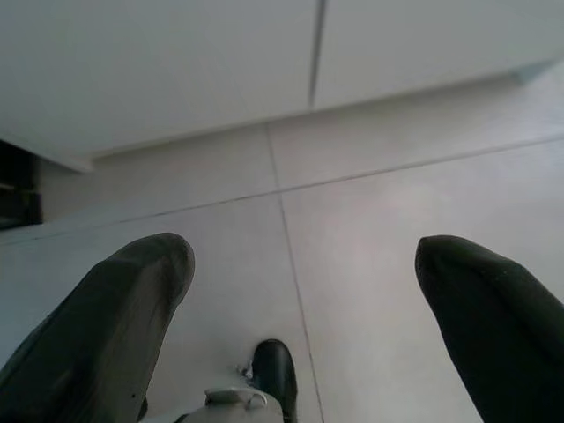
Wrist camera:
Input: How far into the scene is the spot at (x=207, y=211), counting from the camera?
Output: 648 millimeters
Input: Give the pixel coordinates of the tiled floor.
Output: (x=397, y=211)
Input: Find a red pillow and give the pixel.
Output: not in view
